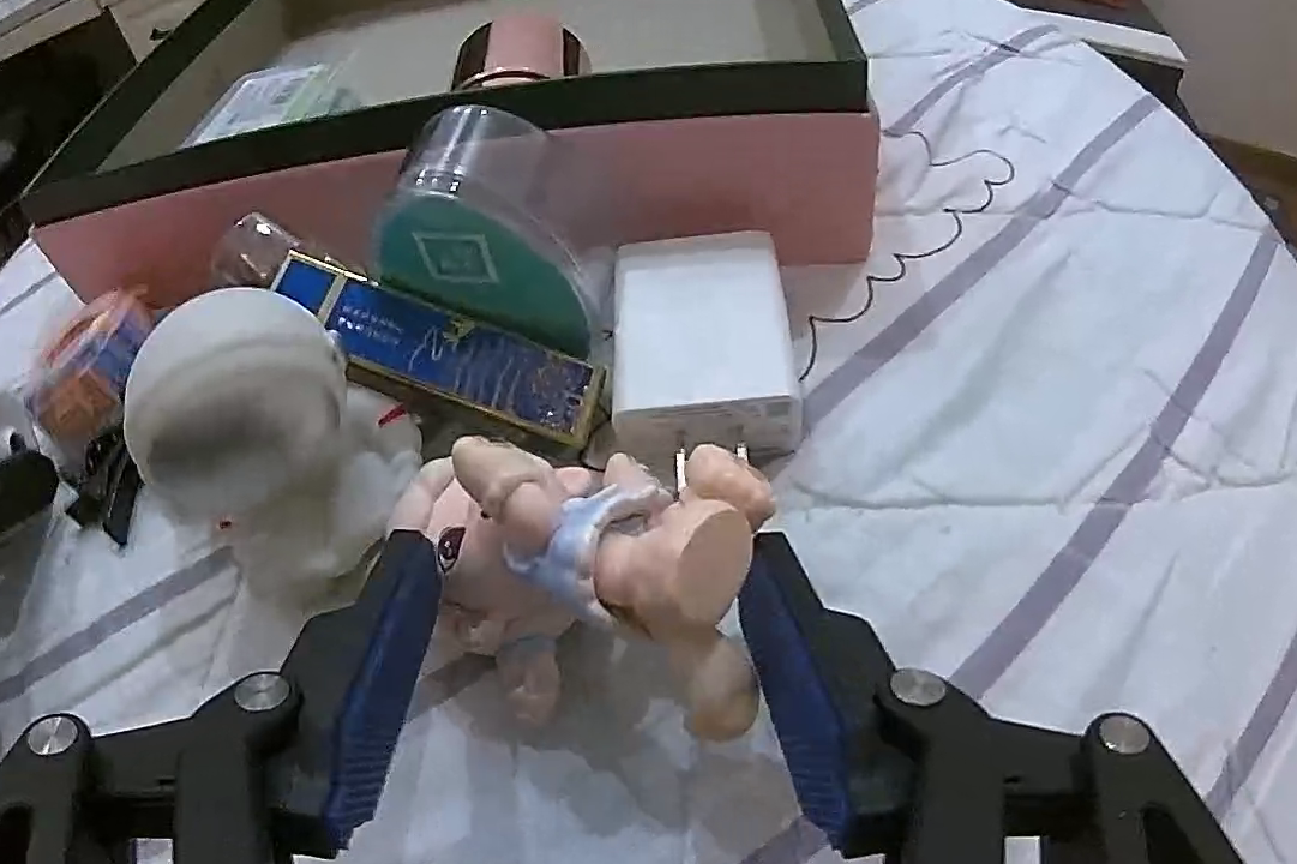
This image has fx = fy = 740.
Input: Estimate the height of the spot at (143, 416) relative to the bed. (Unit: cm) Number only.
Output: 5.6
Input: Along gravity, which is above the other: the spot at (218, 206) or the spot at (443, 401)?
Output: spot at (218, 206)
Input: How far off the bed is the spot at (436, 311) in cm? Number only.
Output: 2.6
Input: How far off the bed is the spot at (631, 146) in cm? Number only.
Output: 3.7
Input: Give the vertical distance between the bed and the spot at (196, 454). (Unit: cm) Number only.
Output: 4.8
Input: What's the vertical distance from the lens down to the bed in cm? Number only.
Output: 13.5
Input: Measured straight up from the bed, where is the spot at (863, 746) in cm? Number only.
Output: 5.3
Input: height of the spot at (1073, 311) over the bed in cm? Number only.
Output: 0.0
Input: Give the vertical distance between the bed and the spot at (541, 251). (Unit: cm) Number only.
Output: 4.1
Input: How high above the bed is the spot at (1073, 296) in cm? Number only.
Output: 0.0
